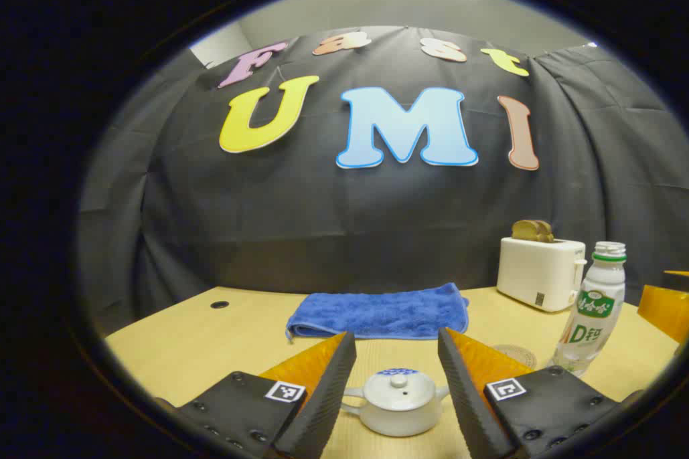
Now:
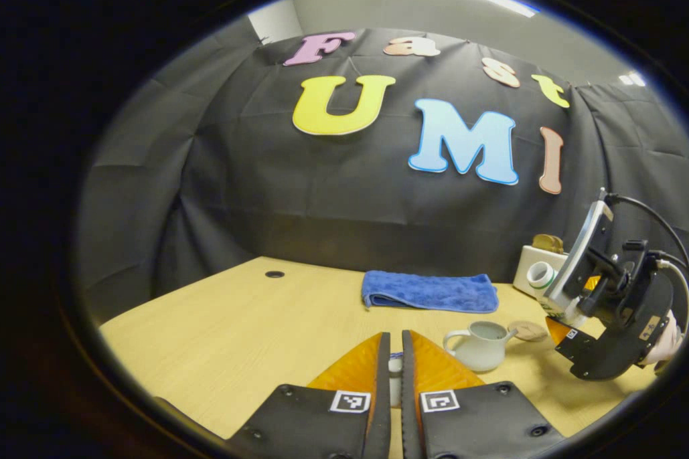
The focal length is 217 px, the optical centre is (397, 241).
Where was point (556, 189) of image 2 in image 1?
[533, 164]
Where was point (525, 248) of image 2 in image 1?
[504, 241]
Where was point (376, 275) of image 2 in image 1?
[314, 299]
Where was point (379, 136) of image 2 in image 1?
[305, 140]
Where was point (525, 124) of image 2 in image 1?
[478, 95]
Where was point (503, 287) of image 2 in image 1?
[482, 293]
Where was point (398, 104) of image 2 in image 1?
[324, 102]
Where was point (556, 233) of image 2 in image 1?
[542, 216]
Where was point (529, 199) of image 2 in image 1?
[499, 180]
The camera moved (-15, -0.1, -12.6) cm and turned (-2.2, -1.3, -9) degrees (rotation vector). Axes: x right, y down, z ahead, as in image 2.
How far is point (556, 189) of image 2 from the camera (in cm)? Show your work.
Same point in image 1: (533, 164)
Lens distortion: too large to triangulate
Depth: about 71.0 cm
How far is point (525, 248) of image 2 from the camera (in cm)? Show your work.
Same point in image 1: (504, 241)
Lens distortion: too large to triangulate
Depth: about 68.7 cm
